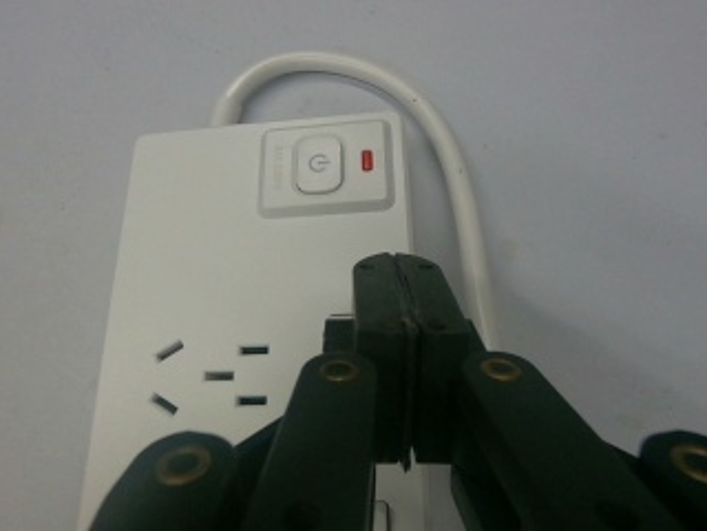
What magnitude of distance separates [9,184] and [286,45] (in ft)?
0.393

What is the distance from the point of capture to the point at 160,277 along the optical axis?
0.442ft

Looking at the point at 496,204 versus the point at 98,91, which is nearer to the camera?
the point at 496,204

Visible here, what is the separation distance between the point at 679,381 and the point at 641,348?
12mm

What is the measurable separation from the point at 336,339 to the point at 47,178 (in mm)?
155

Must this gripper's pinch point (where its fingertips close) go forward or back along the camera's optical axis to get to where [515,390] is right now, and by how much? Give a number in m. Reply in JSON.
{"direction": "back", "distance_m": 0.045}

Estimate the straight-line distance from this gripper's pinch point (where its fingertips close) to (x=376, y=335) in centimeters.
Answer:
3.7

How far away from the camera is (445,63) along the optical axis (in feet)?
0.575

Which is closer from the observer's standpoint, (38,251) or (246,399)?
(246,399)

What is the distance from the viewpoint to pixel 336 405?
0.064 metres

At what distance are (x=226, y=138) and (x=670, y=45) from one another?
15.5 centimetres

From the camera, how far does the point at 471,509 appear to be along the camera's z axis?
6.9 cm

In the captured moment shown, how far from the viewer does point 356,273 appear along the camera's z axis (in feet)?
0.307

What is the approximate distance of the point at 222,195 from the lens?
0.140 meters

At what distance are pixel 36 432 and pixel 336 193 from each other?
0.398ft

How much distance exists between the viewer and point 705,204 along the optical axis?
0.480ft

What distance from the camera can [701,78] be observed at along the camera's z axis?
0.160m

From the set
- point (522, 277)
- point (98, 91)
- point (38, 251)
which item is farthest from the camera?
point (98, 91)

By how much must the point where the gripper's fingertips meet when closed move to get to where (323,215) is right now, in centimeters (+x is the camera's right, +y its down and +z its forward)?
(-1.6, -2.0, 2.2)

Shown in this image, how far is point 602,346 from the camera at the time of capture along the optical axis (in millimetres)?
137

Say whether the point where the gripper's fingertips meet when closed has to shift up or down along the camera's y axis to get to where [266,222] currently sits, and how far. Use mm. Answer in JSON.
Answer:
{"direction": "up", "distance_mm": 19}

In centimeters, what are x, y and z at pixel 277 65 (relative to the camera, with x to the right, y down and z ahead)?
(-2.8, -7.3, 17.5)

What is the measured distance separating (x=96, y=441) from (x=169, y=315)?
0.119 feet

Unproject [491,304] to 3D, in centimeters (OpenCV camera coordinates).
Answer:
(3.7, 1.0, 12.9)

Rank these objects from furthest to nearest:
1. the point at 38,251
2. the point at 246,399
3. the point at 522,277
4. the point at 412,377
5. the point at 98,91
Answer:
the point at 98,91
the point at 38,251
the point at 522,277
the point at 246,399
the point at 412,377

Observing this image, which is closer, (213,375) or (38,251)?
(213,375)

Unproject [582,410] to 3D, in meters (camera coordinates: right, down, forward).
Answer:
(0.063, 0.040, 0.132)
